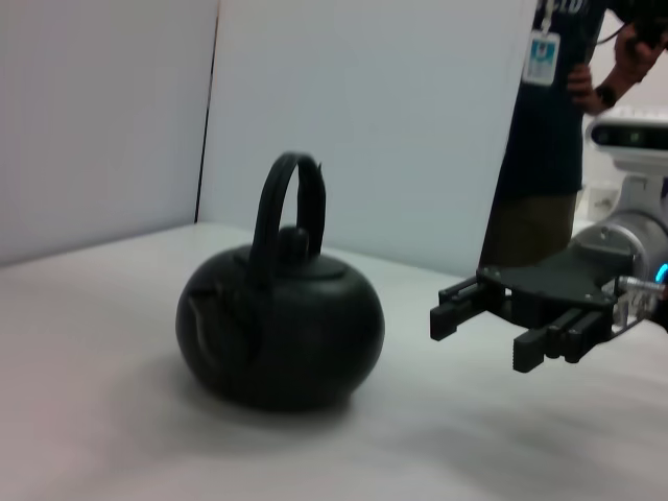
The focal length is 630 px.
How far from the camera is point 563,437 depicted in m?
0.420

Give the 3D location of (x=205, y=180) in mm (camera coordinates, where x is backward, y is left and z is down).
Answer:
(-909, 174, -105)

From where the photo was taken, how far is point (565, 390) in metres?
0.500

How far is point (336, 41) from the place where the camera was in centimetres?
82.1

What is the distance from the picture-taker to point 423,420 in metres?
0.414

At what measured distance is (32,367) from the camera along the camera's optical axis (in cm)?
40.7

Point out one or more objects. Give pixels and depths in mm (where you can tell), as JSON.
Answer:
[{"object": "badge", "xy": [542, 60]}, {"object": "teapot", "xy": [280, 318], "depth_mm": 359}]

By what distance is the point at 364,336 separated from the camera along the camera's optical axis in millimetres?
388

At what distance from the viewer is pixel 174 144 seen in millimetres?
821

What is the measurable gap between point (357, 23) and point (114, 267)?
0.430m

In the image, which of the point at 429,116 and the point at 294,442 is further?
the point at 429,116

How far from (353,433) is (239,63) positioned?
616mm

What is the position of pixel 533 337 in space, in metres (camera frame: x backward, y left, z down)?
(-0.327, -0.106, 0.043)

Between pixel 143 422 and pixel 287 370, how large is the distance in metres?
0.086

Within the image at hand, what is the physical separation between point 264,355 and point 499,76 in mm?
555

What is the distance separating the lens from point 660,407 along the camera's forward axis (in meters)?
0.495

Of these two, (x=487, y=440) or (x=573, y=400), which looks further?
(x=573, y=400)

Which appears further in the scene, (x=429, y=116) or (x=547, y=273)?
(x=429, y=116)
